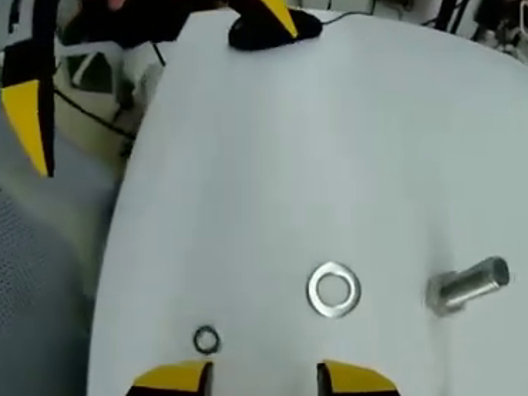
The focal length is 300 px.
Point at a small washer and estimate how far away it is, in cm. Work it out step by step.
Pixel: (328, 269)
Edge pixels: (333, 262), (333, 316)
Apparent size = 316 − 262 = 54 px
True size ≈ 3.5 cm
Depth = focal length × true size / apparent size = 300 × 3.5 / 54 = 19.4 cm
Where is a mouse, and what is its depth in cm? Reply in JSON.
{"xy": [251, 34], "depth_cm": 26.6}
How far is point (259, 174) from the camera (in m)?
0.220
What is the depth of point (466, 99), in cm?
24.2
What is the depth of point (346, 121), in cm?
23.5
